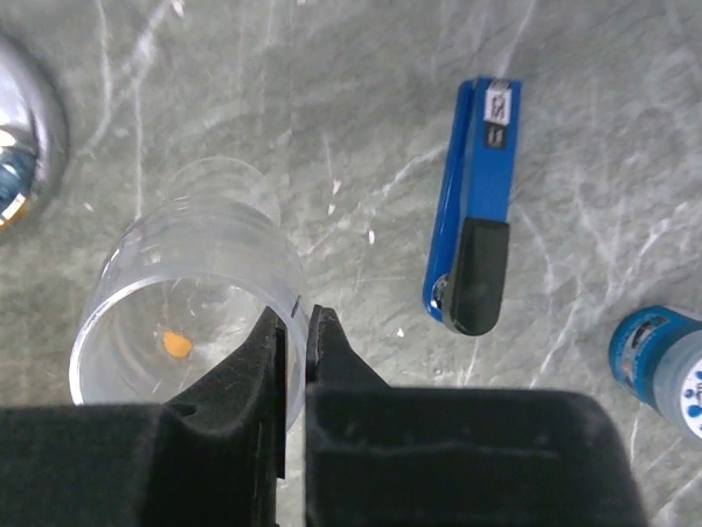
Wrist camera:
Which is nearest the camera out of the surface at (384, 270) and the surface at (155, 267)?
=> the surface at (155, 267)
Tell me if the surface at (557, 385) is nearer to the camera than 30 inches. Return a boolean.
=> true
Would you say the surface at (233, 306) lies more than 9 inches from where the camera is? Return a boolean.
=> false
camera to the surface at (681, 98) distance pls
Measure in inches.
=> 12.5 inches
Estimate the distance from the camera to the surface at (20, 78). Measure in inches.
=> 11.5 inches
